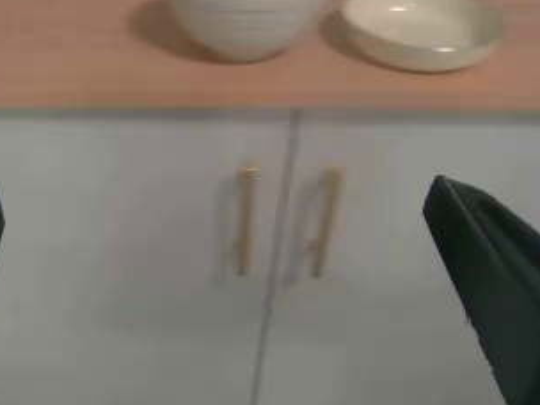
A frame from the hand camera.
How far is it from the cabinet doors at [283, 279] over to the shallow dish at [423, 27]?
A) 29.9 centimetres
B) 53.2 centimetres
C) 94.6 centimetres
A
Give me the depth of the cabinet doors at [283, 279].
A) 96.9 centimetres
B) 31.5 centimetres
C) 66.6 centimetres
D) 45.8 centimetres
C
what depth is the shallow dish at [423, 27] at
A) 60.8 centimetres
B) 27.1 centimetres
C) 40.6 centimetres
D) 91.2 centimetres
A
